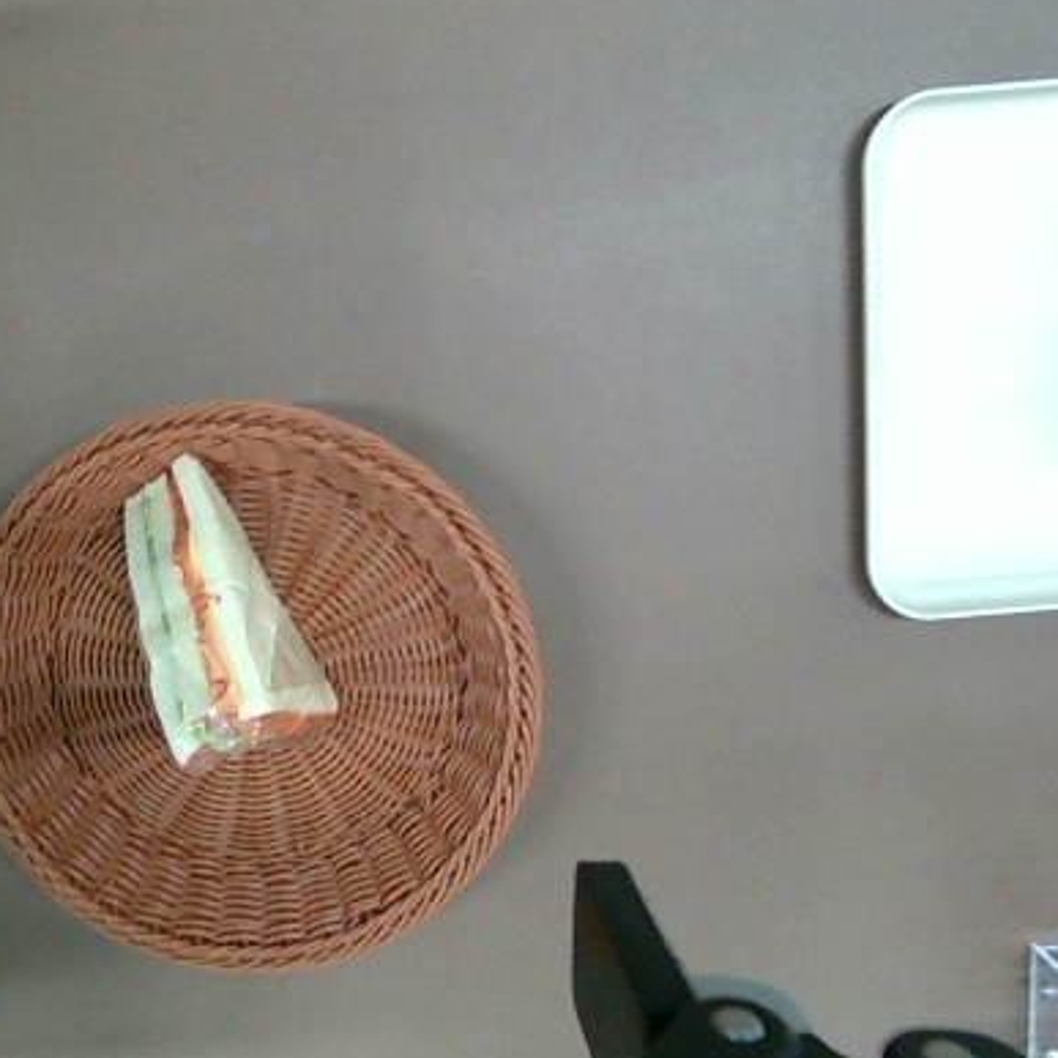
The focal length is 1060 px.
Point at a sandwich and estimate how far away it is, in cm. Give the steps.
Location: (217, 616)
Opposite edges: (137, 633), (268, 580)
Apparent size = √((268 - 137)² + (633 - 580)²) = 141 px
True size ≈ 6.6 cm
Distance from the camera = focal length · true size / apparent size = 1060 · 6.6 / 141 = 49.6 cm
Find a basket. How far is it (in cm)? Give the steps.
Location: (430, 810)
Opposite edges: (244, 403), (244, 969)
Apparent size = 969 - 403 = 566 px
True size ≈ 29.1 cm
Distance from the camera = focal length · true size / apparent size = 1060 · 29.1 / 566 = 54.5 cm
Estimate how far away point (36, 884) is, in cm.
59.7
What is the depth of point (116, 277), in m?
0.535
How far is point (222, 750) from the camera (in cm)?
44.3
